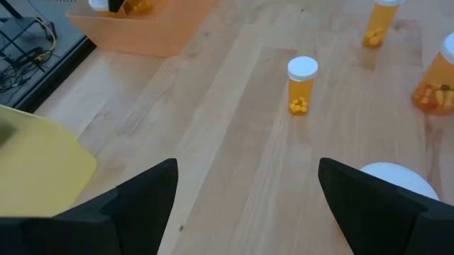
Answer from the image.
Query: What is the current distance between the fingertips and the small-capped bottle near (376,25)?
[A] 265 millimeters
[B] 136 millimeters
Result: A
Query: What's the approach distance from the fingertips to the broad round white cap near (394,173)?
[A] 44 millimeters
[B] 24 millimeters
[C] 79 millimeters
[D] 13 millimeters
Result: B
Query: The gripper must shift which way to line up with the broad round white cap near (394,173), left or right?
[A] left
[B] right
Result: B
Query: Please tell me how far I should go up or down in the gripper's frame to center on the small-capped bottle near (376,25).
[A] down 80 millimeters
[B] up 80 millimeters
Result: B
